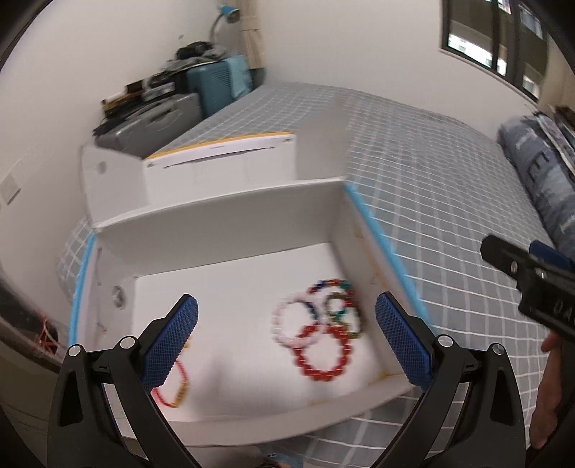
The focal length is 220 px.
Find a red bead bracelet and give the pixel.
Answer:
[322,355]

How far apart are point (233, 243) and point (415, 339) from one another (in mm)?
259

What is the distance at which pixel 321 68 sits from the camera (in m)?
0.935

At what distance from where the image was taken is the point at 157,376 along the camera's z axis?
63mm

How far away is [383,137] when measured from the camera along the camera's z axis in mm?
687

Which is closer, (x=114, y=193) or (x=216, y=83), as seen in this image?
(x=114, y=193)

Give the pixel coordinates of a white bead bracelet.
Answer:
[288, 322]

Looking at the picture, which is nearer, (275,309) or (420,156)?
(275,309)

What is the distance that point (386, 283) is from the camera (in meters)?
0.203

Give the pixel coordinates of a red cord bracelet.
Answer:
(176, 389)

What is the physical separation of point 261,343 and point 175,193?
1.150 feet

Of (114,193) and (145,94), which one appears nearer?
(114,193)

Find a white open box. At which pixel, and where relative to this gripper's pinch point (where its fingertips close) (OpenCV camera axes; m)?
(230, 223), offset (-0.069, -0.050, 0.137)

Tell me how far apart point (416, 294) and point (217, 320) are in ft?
0.765

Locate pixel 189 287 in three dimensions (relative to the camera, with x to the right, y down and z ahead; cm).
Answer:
(-13.9, 7.3, 29.2)

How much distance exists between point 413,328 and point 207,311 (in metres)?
0.259

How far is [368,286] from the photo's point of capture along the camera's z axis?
9.66 inches

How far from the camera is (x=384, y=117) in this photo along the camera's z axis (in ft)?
2.619

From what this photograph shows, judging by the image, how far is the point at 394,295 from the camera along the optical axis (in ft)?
0.623

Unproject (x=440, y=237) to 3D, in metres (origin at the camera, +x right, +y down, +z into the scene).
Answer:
(0.304, 0.002, 0.361)

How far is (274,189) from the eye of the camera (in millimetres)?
245
